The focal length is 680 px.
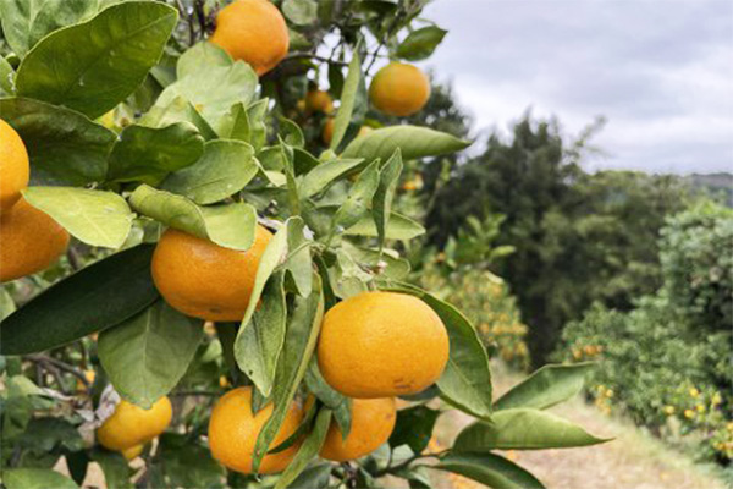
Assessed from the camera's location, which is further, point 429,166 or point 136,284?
point 429,166

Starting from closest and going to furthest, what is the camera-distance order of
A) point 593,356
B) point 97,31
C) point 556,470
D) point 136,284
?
point 97,31, point 136,284, point 556,470, point 593,356

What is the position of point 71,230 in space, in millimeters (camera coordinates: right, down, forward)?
(-159, -8, 368)

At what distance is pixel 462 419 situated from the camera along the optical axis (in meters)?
4.96

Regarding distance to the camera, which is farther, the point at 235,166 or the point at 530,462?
the point at 530,462

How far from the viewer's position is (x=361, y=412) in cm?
56

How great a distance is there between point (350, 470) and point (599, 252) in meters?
10.5

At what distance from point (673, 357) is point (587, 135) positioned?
22.0 feet

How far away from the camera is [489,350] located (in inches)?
36.6

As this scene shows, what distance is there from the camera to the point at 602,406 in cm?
596

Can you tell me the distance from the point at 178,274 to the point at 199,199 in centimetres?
5

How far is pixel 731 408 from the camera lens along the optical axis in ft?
14.7

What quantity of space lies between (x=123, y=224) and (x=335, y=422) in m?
0.25

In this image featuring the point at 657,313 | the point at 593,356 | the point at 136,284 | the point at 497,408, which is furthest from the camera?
the point at 593,356

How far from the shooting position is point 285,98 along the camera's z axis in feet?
3.43

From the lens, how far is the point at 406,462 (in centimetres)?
81

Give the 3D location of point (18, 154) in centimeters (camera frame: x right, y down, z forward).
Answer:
(-19, -5, 37)

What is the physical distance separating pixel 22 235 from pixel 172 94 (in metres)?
0.19

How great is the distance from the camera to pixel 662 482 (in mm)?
3906

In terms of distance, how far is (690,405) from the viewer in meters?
4.66

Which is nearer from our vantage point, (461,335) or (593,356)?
(461,335)

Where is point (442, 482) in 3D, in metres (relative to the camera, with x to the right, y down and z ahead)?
(0.40, 1.26, 3.61)

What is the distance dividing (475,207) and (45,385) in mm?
10785
